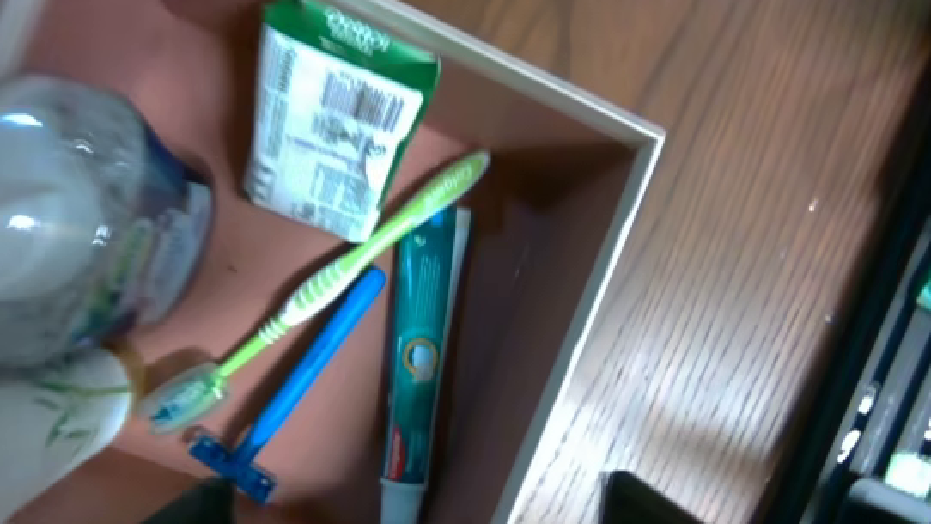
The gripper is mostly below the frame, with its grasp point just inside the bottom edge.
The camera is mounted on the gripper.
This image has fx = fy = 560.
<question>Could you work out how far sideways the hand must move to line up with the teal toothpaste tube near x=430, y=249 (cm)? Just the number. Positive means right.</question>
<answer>+1.1</answer>
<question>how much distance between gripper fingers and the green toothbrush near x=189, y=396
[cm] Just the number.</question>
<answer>16.3</answer>
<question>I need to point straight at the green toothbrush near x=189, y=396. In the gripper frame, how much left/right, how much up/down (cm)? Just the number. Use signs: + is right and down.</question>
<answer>(-9.0, +6.4)</answer>
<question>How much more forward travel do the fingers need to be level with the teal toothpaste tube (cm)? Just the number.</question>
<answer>16.4</answer>
